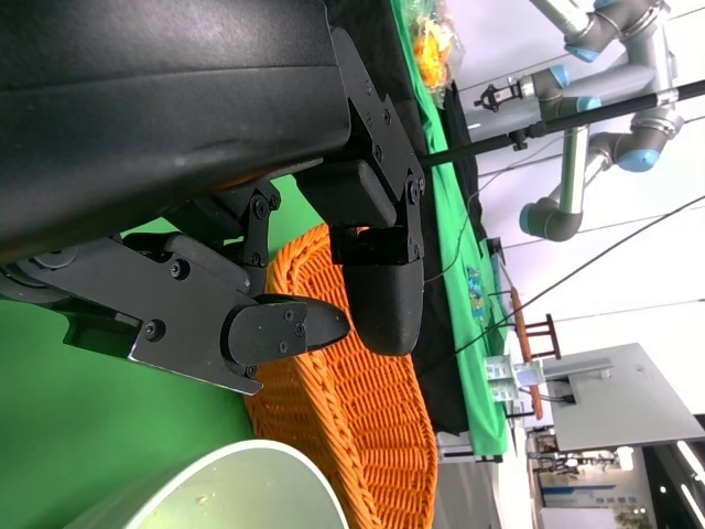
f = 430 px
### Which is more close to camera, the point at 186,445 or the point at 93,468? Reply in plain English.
The nearer to the camera, of the point at 186,445 and the point at 93,468, is the point at 93,468.

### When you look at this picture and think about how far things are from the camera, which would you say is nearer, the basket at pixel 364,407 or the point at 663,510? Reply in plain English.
In this photo, of the basket at pixel 364,407 and the point at 663,510, the one closer to the camera is the basket at pixel 364,407.

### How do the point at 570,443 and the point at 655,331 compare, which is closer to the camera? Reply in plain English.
Checking the point at 570,443 against the point at 655,331, the one with less depth is the point at 570,443.

